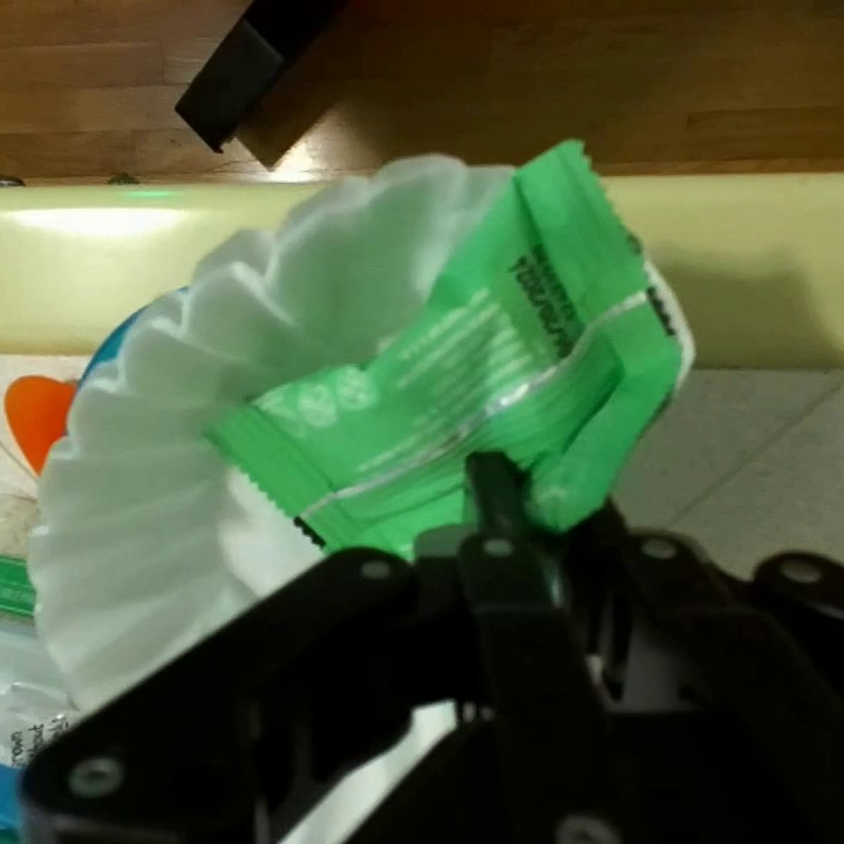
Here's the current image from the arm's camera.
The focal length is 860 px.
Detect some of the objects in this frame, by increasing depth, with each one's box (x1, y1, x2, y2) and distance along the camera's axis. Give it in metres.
1. white fluted bowl: [29, 156, 512, 710], 0.193 m
2. orange plastic object: [4, 375, 76, 475], 0.284 m
3. black rectangular object: [176, 0, 345, 152], 1.029 m

